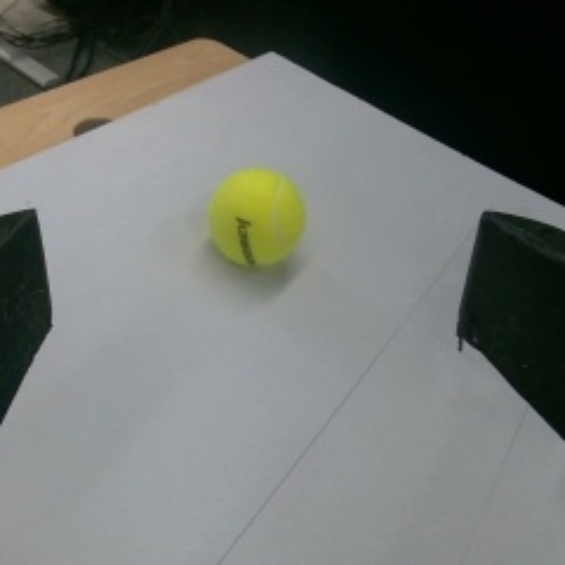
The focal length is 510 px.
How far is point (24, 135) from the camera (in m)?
0.46
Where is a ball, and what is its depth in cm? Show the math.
Pixel: (260, 217)
Endpoints: (256, 168), (256, 267)
Size in the image = 267 − 168 = 99 px
True size ≈ 6.5 cm
Depth = focal length × true size ÷ size in the image = 510 × 6.5 ÷ 99 = 33.5 cm
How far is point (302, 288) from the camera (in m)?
0.36
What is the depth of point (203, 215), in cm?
39.5
